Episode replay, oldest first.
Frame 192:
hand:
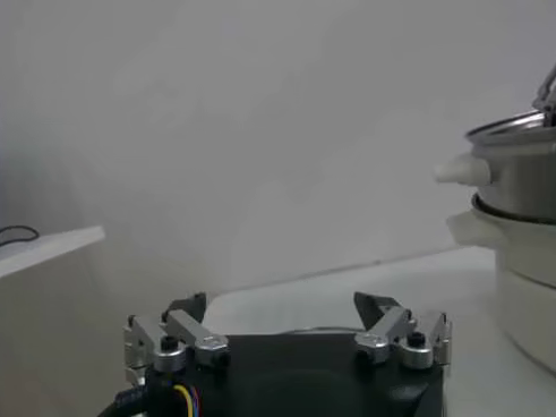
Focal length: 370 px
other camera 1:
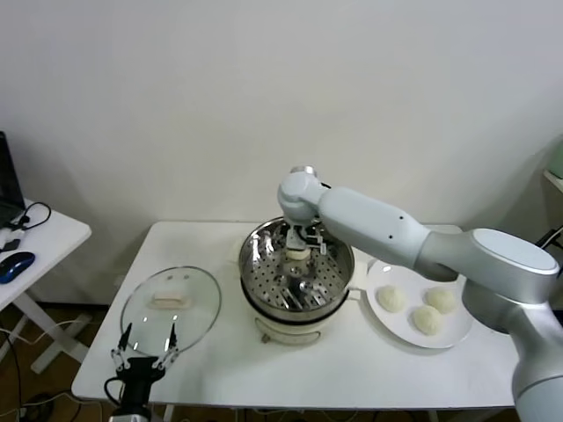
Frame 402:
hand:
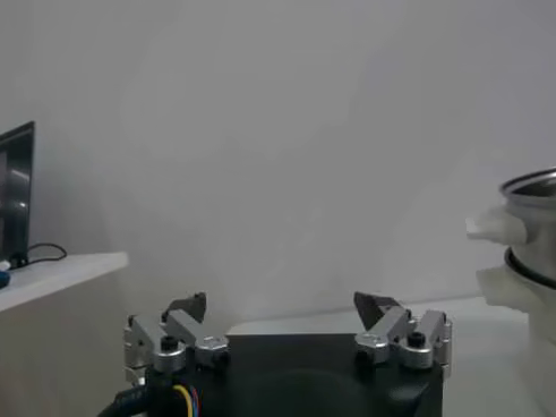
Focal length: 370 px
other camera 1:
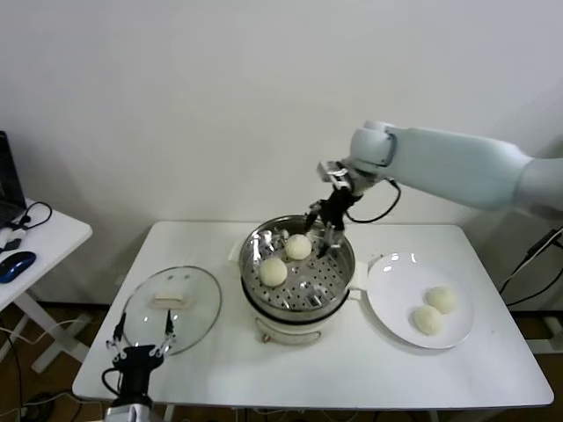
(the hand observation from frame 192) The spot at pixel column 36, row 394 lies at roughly 88 cm from the camera.
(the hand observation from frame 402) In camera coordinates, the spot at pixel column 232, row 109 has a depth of 71 cm.
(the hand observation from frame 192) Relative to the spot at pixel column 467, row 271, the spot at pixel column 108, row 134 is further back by 15 cm.
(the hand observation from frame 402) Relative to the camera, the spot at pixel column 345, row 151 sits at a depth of 67 cm.
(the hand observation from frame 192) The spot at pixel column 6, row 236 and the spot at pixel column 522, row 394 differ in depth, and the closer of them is the spot at pixel column 522, row 394.
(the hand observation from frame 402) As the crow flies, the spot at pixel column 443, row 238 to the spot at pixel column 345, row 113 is 27 cm.
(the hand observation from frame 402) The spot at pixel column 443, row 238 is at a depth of 66 cm.
